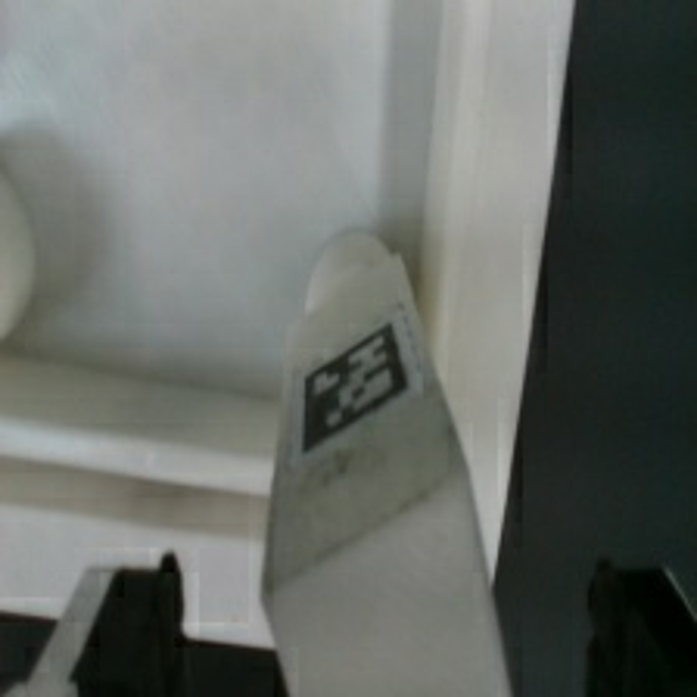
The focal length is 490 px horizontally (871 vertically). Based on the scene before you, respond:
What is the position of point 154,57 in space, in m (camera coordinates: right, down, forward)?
(-0.057, -0.046, 0.141)

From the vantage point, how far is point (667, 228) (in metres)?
0.16

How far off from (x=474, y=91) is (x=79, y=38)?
0.11m

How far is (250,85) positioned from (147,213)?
0.125 feet

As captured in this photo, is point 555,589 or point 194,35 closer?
point 194,35

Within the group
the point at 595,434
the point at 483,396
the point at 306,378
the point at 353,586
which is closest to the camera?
the point at 353,586

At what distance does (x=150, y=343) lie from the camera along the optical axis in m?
0.16

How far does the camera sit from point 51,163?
0.473ft

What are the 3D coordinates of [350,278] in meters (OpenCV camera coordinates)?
(-0.001, -0.010, 0.132)

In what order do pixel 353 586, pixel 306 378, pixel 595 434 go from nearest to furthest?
1. pixel 353 586
2. pixel 306 378
3. pixel 595 434

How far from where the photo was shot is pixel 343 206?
152mm

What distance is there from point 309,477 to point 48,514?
3.92 inches

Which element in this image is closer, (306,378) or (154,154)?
(306,378)

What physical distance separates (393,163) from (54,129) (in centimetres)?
9.9

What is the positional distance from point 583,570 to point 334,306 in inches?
4.76

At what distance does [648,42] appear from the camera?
15.1 cm

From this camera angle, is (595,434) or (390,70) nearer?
(390,70)

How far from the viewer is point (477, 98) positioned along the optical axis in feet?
0.41

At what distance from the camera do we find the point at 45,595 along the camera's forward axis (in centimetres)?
14.4

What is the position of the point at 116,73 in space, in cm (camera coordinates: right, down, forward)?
(-6.8, -4.3, 14.1)

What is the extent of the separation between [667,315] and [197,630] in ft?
0.54

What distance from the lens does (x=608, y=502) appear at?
0.18 m

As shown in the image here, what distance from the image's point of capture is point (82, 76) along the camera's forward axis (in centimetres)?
14.1
